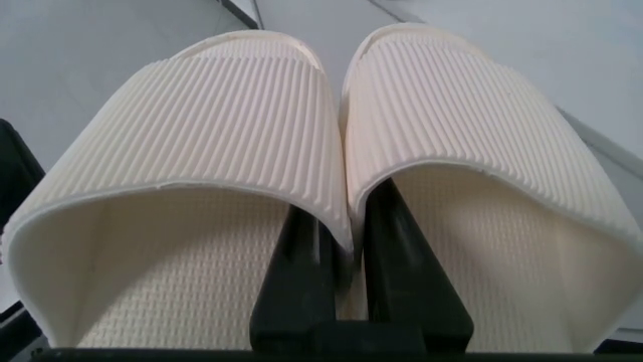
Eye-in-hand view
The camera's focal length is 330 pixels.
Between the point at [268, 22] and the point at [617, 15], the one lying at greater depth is the point at [268, 22].
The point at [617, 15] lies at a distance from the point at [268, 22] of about 56.0cm.
